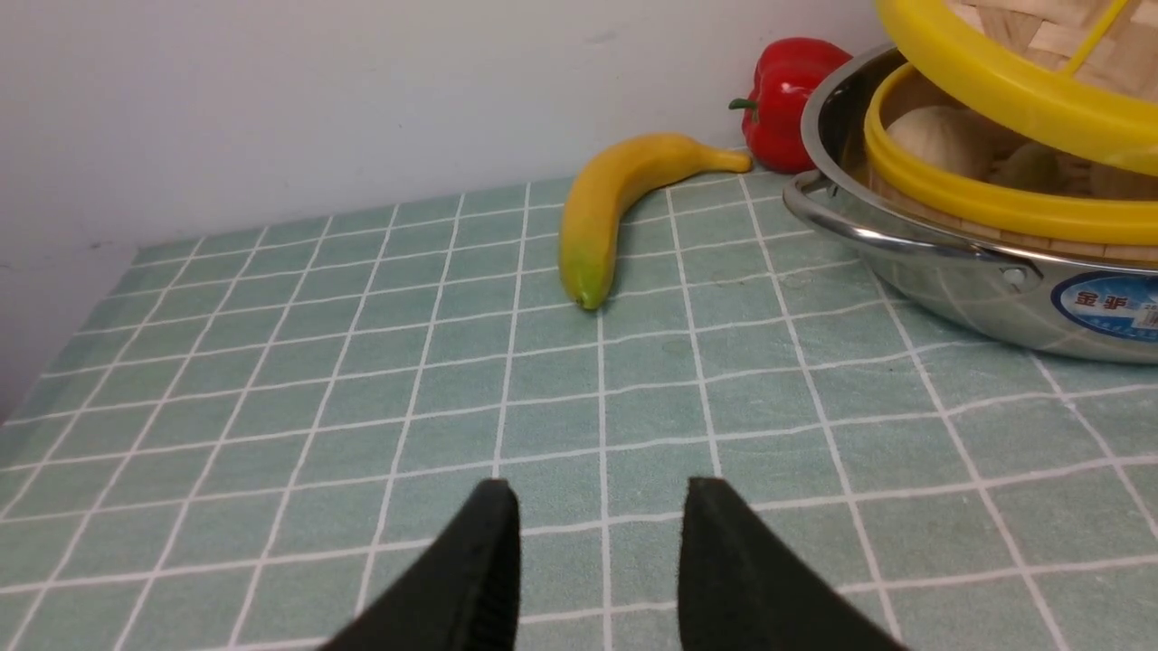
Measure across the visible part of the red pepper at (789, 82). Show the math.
Physical size ≈ 7.8 cm
Edge pixels: (761, 163), (805, 37)
Apparent size = √((805 - 761)² + (163 - 37)²) = 133 px
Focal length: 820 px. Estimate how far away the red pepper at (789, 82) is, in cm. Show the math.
Depth = focal length × physical size / apparent size = 820 × 7.8 / 133 = 48.1 cm
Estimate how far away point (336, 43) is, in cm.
49.4
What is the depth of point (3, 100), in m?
0.500
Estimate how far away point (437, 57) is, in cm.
50.3
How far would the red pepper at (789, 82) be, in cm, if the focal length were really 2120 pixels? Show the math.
Depth = focal length × physical size / apparent size = 2120 × 7.8 / 133 = 124.3 cm
